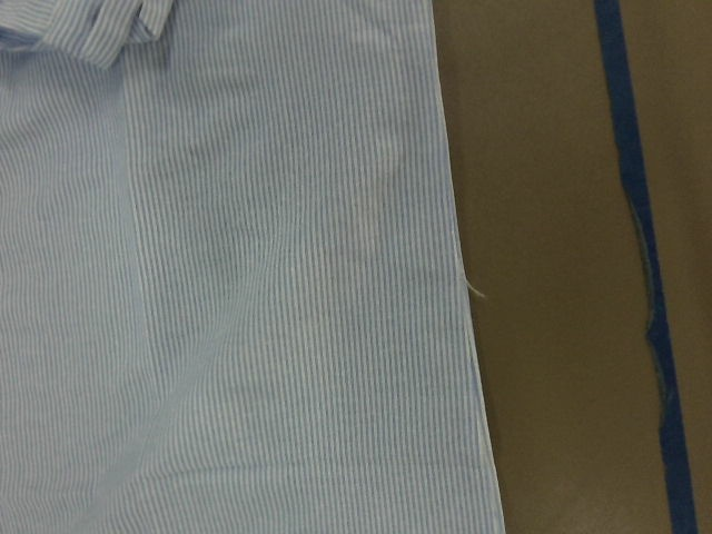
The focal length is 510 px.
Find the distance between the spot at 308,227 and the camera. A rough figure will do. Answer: Approximately 230 mm.
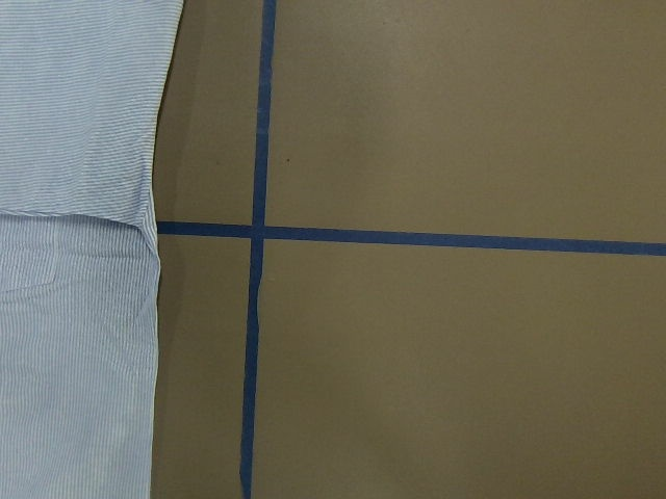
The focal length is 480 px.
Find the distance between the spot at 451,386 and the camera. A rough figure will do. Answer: Approximately 382 mm.
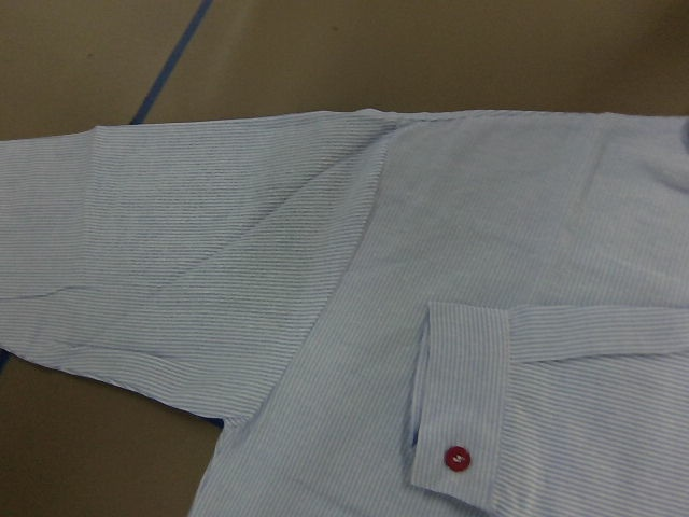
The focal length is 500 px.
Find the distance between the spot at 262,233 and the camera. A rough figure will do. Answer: Approximately 333 mm.
